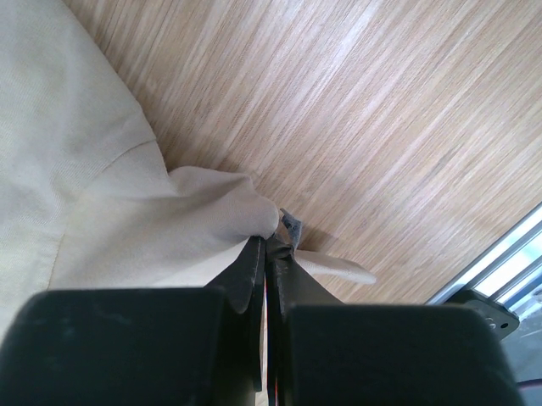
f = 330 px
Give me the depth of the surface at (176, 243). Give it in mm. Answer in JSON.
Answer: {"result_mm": 167}
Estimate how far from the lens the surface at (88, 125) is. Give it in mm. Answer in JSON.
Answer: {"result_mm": 148}
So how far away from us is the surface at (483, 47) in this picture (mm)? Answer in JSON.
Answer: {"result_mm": 153}
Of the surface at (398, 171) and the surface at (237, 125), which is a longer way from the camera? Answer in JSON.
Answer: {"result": "surface at (398, 171)"}
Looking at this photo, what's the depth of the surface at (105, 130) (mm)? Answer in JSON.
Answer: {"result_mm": 150}
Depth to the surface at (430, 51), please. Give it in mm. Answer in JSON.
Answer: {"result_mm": 151}
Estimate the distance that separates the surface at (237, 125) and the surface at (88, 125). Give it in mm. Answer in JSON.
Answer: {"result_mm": 66}
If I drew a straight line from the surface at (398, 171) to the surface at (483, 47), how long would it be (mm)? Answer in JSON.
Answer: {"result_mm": 69}
